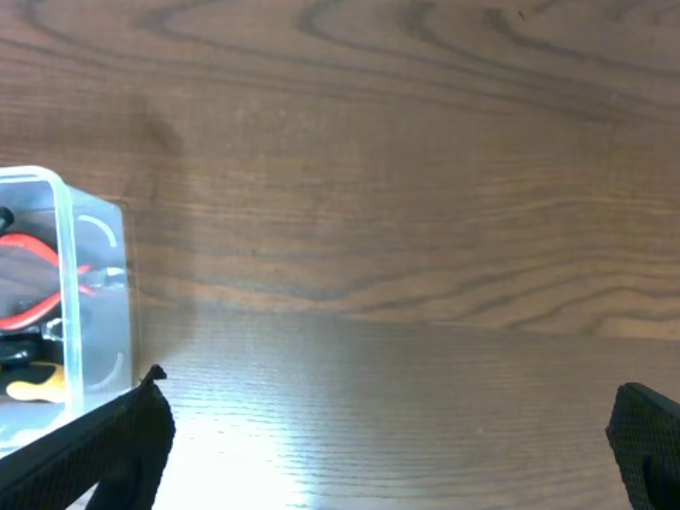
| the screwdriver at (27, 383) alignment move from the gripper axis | Left by 27.8 cm and down by 16.5 cm |
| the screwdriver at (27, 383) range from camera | 35.0 cm |
